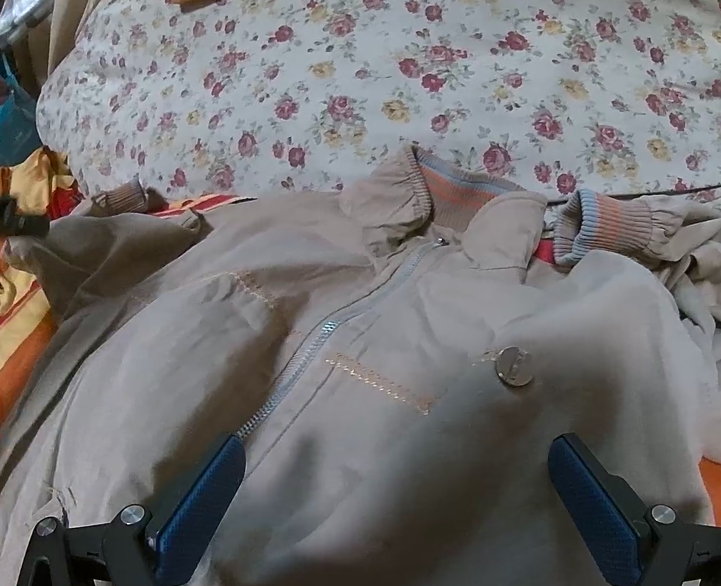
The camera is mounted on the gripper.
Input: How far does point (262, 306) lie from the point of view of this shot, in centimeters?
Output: 18.7
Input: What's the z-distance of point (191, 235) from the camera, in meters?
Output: 0.313
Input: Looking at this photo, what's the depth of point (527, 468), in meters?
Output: 0.101
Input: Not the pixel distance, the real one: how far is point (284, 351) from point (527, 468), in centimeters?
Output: 13.3
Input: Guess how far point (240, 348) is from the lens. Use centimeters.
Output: 16.2
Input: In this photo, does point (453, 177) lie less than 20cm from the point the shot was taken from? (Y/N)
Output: N
